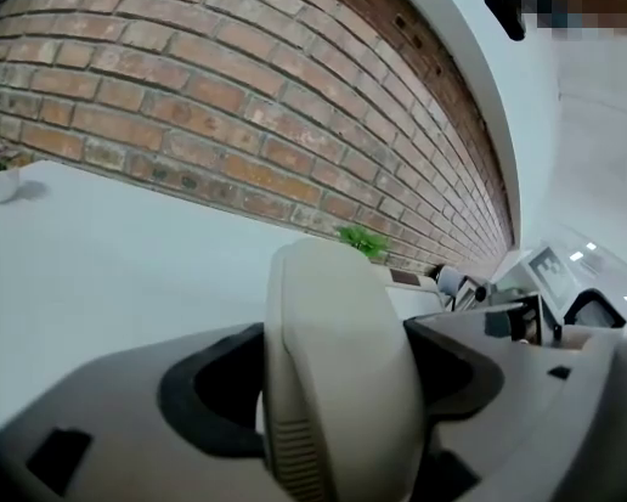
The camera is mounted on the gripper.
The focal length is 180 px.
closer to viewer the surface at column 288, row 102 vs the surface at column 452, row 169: the surface at column 288, row 102
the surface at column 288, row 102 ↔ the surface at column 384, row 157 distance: 27.8 cm
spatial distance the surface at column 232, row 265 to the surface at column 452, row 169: 77.7 cm
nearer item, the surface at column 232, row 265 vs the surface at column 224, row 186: the surface at column 232, row 265
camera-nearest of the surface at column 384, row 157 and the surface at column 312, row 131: the surface at column 312, row 131
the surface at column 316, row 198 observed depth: 42.9 cm
